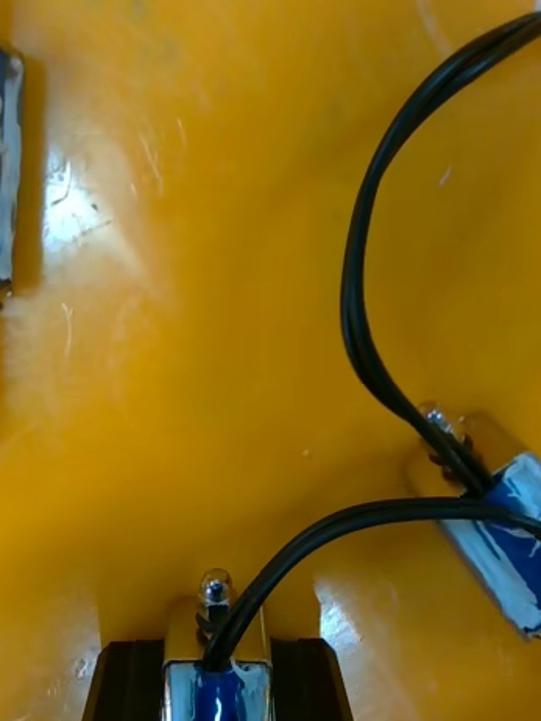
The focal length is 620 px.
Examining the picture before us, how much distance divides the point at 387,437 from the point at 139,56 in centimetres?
6.2

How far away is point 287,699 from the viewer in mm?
85

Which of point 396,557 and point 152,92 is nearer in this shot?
point 152,92

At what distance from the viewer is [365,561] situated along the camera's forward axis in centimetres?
9.8

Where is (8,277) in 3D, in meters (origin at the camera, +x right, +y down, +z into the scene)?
(-0.033, -0.011, 0.076)

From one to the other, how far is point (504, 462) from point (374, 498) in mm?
21

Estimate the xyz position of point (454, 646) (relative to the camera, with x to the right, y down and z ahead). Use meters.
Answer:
(0.031, 0.049, 0.105)

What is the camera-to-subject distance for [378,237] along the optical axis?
84 mm

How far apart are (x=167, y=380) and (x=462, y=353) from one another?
4.2 cm

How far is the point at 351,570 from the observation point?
0.10 meters

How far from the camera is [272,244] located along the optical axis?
0.272ft

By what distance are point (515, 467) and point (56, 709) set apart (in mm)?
83

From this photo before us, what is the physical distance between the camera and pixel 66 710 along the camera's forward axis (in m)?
0.10

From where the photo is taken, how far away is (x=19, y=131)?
0.236 feet

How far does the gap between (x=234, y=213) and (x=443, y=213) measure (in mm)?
28

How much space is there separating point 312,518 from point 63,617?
4.3cm

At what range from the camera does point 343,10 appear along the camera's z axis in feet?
0.25

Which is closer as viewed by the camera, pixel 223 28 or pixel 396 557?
pixel 223 28

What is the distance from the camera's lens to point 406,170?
0.270ft

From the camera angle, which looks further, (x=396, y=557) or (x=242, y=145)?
(x=396, y=557)

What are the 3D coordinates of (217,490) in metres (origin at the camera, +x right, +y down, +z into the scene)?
(-0.008, 0.020, 0.092)
